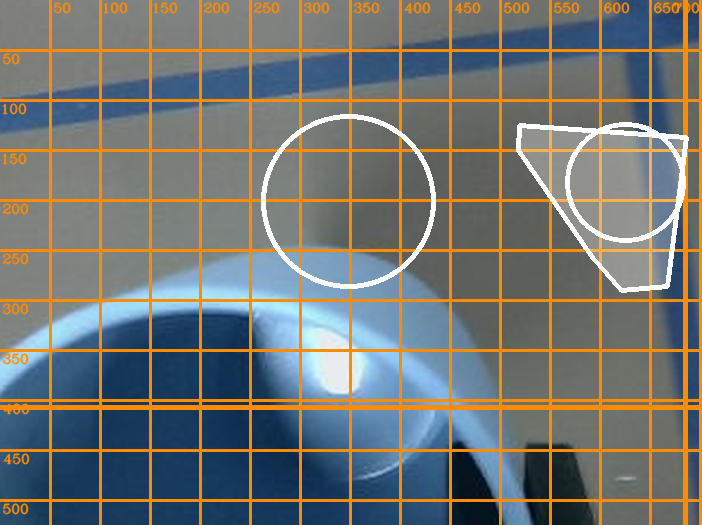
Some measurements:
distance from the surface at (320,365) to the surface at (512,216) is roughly 8.2 cm
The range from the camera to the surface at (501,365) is 29.4 cm.
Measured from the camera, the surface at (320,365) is 24.3 cm away.
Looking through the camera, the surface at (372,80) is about 29.9 cm away.
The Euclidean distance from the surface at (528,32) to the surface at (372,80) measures 4.6 cm.
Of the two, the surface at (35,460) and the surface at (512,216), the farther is the surface at (512,216).
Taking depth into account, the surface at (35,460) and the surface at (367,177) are 15.4 cm apart.
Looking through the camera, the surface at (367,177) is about 29.9 cm away.
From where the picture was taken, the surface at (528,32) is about 29.4 cm away.
